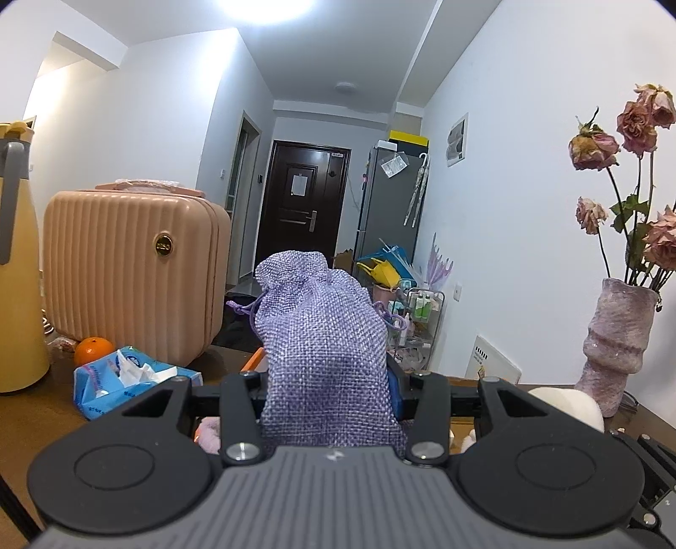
[INFO] depth offset the spot at (277, 80) relative to the spot at (317, 377): 323 cm
[INFO] depth offset the spot at (192, 235) relative to the spot at (509, 390): 26 cm
[INFO] depth offset the spot at (128, 131) relative to the spot at (312, 384): 213 cm
[INFO] the spot at (146, 218) distance to camera: 33 cm
